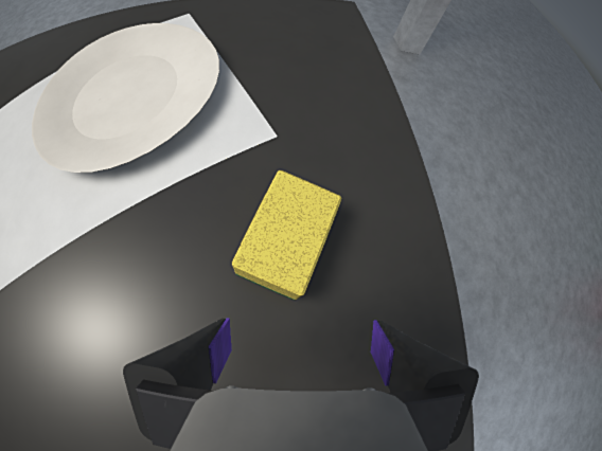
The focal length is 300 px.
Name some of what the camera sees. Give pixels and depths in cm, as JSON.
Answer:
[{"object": "plate", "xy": [123, 96], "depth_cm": 28.8}, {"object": "sponge", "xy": [286, 235], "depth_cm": 22.4}]

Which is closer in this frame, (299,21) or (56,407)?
(56,407)

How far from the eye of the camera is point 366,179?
0.980ft

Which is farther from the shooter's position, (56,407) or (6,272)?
(6,272)

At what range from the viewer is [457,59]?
1.483 meters

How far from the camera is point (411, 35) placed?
1281 millimetres

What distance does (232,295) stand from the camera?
0.242 metres

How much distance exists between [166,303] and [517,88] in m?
2.303

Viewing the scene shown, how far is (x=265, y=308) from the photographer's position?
242mm

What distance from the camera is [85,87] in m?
0.287

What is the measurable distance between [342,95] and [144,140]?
0.749ft

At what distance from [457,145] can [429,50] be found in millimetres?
720

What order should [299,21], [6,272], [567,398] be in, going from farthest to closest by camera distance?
[567,398], [299,21], [6,272]

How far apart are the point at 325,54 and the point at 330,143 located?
0.153 m

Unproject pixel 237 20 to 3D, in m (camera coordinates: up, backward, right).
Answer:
(0.302, -0.364, -0.093)

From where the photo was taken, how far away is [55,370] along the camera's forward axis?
0.619 ft

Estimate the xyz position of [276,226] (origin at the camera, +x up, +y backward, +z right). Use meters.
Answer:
(0.000, -0.226, -0.019)

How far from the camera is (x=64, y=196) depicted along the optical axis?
0.244 meters
